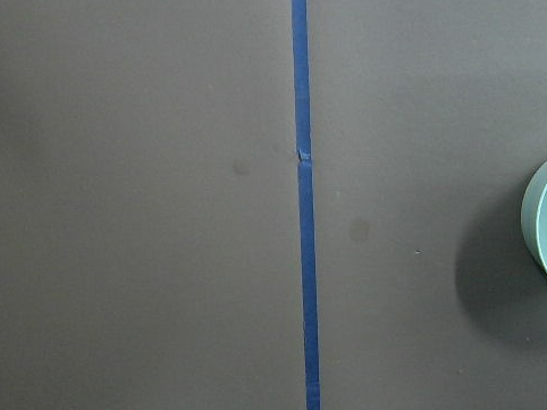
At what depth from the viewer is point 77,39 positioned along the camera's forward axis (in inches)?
13.59

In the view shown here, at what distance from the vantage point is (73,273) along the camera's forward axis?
0.362m

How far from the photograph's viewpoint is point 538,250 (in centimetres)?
33.2

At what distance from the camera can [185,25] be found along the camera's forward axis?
34.5 cm

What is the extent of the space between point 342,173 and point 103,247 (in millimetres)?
169

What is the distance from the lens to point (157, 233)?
1.181 ft

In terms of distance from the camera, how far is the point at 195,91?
35.0 cm

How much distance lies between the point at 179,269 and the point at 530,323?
0.819 ft

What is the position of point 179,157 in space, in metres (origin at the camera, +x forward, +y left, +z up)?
(0.354, 0.063, 0.032)

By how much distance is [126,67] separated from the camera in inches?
13.68

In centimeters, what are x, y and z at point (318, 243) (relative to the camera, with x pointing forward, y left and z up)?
(36.3, -3.1, -2.7)

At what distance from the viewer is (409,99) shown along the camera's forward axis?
353 millimetres

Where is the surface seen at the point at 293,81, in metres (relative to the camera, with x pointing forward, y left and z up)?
(0.350, -0.013, 0.082)

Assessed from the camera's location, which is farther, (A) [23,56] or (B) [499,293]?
(B) [499,293]

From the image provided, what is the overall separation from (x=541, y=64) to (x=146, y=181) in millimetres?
278

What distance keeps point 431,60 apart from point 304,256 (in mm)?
157

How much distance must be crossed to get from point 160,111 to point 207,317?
14.3cm

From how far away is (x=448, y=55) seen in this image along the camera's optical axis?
350 millimetres

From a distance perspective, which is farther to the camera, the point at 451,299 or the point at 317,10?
the point at 451,299

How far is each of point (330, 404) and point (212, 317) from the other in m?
0.105
